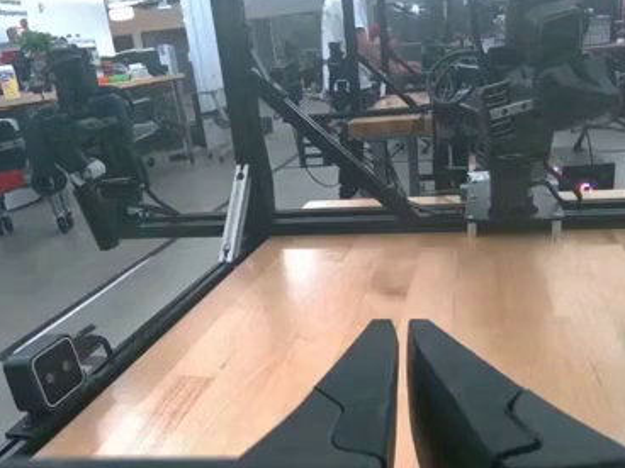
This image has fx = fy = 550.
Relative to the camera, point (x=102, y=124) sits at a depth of 763 mm.
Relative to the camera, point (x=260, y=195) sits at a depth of 789 mm.
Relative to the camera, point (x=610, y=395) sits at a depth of 360 mm.
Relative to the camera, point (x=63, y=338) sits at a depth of 439 mm.
